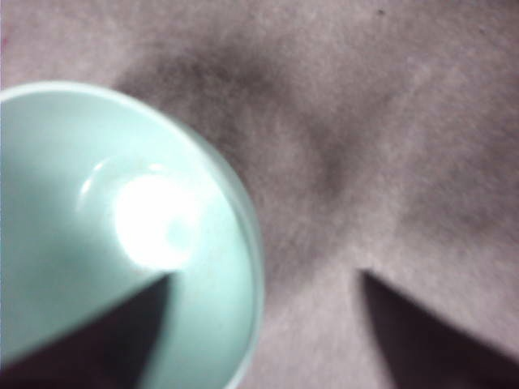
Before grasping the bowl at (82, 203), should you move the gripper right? No.
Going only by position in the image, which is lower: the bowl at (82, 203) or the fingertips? The fingertips.
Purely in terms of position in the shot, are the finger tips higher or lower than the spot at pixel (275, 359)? Higher.
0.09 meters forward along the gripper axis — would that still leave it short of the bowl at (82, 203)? No.
